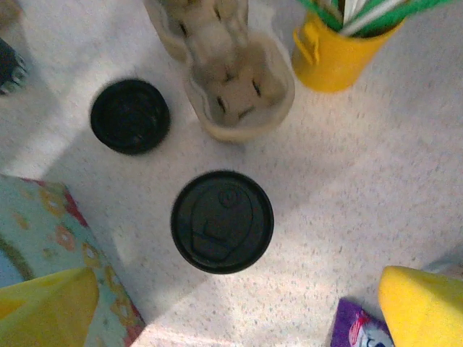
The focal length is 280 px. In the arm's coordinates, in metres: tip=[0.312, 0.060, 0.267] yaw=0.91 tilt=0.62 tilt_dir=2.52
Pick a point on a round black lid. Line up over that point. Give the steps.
Round black lid: at (222, 220)
Where the gripper would land: (240, 247)
Error right in the picture ≈ -0.015 m
Error up in the picture ≈ 0.020 m
Picture right, in the arm's axes = (cos(yaw), sin(yaw)) = (cos(0.91), sin(0.91)) = (0.614, 0.790)
Picture up, in the arm's axes = (-sin(yaw), cos(yaw)) = (-0.790, 0.614)
Move = error right × picture right + error up × picture up = -0.015 × (0.614, 0.790) + 0.020 × (-0.790, 0.614) = (-0.025, 0.000) m
Target = tip + move = (0.312, 0.060) + (-0.025, 0.000) = (0.287, 0.060) m
Length of the move = √((-0.025)² + 0.000²) = 0.025 m
Lined up before moving (within 0.02 m)? 0.025 ≥ 0.02, so no
